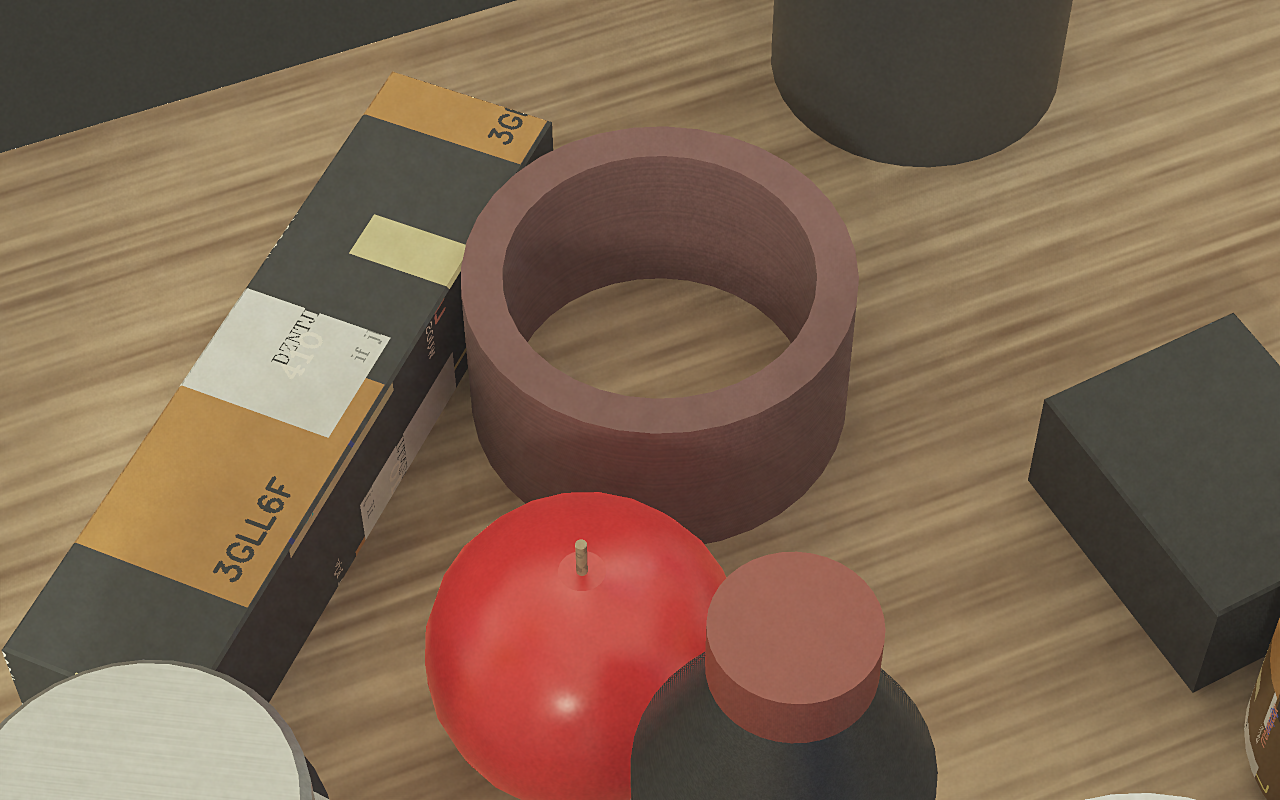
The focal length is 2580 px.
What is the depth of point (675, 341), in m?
0.670
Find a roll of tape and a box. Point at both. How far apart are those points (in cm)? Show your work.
Roll of tape: at (659, 232), depth ≈ 66.8 cm
Box: at (291, 411), depth ≈ 60.7 cm
Difference across the image ≈ 9.9 cm
Depth difference = 66.8 - 60.7 = 6.1 cm
Distance = √(difference across the image² + depth difference²) = √(9.9² + 6.1²) = 11.6 cm
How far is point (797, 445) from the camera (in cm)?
61.9
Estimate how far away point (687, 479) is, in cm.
60.8
